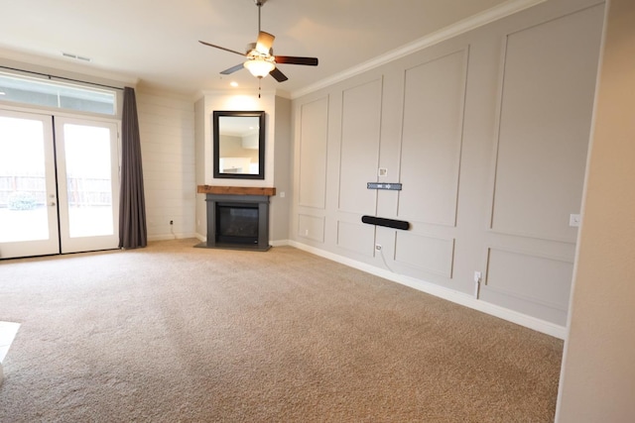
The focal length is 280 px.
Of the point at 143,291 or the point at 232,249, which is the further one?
the point at 232,249

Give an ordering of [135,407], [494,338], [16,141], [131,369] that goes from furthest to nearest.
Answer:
[16,141] → [494,338] → [131,369] → [135,407]

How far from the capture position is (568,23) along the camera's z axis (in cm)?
246

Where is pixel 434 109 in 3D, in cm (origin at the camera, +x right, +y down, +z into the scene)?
(142, -125, 346)

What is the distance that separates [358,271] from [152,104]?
17.1 ft

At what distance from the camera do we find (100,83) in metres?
4.89

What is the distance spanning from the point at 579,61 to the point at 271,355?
3.53 meters

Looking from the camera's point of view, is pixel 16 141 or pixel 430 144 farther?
pixel 16 141

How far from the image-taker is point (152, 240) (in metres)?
5.95

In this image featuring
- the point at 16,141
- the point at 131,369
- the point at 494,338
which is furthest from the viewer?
the point at 16,141

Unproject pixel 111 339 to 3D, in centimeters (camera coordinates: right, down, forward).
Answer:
(-169, 105, 232)

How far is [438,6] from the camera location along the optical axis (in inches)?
112

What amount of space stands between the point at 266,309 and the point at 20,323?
2.17m

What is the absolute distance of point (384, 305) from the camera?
3160 mm

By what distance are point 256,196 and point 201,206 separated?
1.42 meters

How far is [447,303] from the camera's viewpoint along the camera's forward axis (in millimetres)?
3264

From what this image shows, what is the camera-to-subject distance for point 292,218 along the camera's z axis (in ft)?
19.3

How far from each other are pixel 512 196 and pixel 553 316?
116 centimetres

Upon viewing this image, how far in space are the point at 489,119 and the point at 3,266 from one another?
260 inches

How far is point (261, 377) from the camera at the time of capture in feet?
6.28

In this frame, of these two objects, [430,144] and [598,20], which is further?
[430,144]

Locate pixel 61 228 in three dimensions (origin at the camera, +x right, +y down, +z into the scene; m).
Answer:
(-4.28, 0.28, 4.73)

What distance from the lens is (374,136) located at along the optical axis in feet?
13.7
